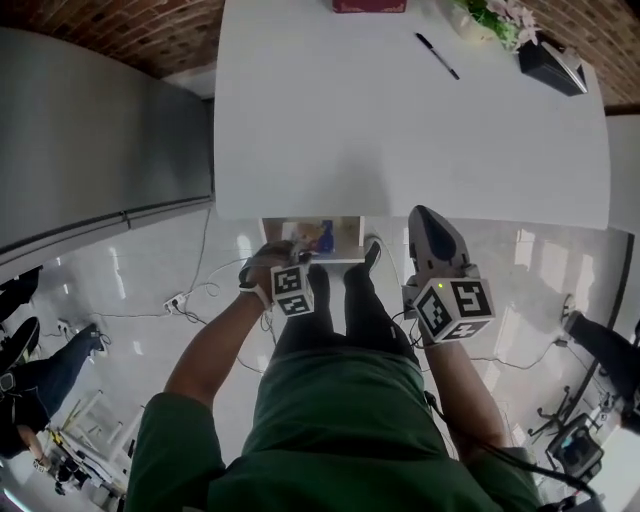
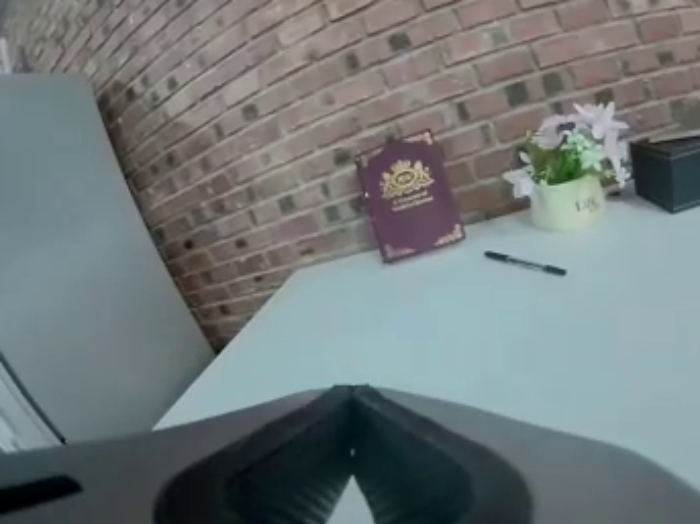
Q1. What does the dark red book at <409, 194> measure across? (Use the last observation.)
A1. around 154 mm

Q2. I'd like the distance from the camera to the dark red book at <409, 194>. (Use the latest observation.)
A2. around 560 mm

